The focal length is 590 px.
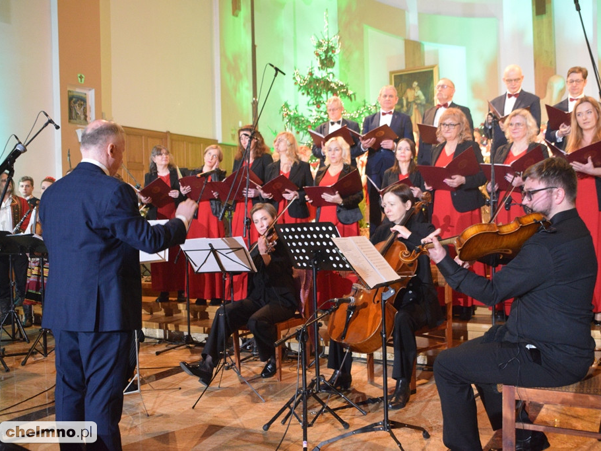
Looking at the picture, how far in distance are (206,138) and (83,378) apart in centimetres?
1119

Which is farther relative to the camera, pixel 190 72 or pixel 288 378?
pixel 190 72

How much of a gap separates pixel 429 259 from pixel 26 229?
592 centimetres

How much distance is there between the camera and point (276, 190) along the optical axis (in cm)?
569

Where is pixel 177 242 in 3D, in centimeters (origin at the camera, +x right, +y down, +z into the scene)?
(-58, 8, 277)

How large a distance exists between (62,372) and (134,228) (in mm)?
757

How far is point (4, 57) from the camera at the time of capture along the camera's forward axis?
9785mm

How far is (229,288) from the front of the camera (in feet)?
19.5

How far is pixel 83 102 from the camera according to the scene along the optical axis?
10734mm

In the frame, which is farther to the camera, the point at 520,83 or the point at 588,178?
the point at 520,83

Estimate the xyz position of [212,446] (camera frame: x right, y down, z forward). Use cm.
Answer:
(-51, 128, 341)

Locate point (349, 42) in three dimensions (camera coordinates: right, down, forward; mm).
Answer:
(1127, -4162, 13425)

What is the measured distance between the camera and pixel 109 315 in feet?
8.67

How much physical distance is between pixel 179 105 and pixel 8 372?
8554 mm

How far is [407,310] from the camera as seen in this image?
4.14 metres

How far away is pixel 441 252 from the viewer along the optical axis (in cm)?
275

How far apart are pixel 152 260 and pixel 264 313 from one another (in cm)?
97

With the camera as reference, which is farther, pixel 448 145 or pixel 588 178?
pixel 448 145

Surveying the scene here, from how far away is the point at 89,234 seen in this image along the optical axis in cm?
266

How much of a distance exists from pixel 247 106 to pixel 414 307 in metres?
10.9

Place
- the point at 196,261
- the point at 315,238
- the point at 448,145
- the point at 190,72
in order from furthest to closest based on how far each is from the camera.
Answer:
the point at 190,72 > the point at 448,145 > the point at 196,261 > the point at 315,238

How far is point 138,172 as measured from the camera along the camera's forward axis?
39.9 ft

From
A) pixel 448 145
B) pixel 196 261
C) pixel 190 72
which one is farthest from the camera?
pixel 190 72
